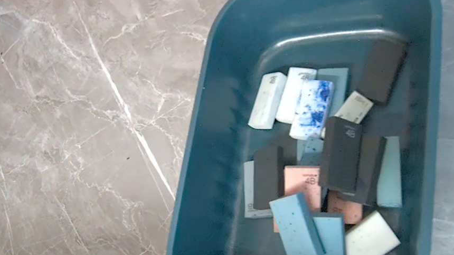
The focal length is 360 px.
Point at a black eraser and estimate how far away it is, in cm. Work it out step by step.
Location: (386, 55)
Endpoints: (370, 99), (392, 41)
Size in the image = √((392 − 370)² + (99 − 41)²) = 62 px
Real size ≈ 4.6 cm
Depth = focal length × real size / size in the image = 360 × 4.6 / 62 = 26.7 cm
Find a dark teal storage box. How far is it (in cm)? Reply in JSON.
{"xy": [309, 16], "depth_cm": 29.3}
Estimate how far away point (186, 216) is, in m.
0.26
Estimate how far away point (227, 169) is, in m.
0.30
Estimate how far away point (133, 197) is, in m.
0.36
